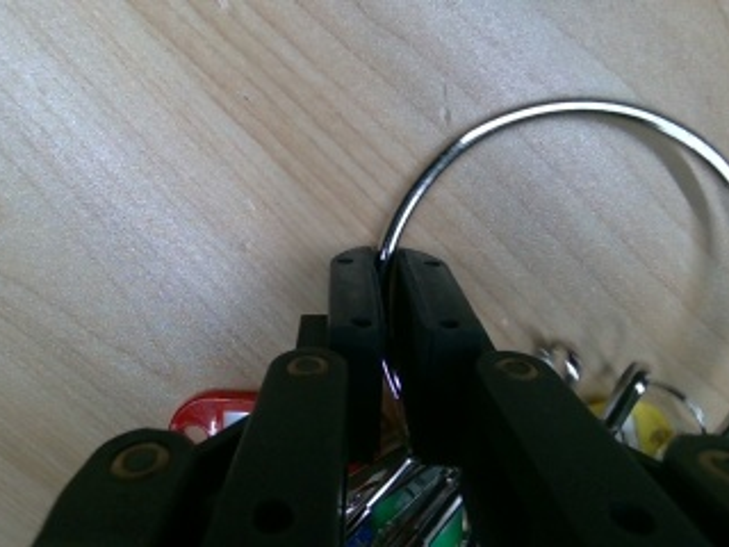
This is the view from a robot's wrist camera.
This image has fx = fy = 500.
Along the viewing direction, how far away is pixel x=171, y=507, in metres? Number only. 0.051
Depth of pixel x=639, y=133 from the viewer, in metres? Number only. 0.108
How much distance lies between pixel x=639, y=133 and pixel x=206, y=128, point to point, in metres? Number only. 0.091
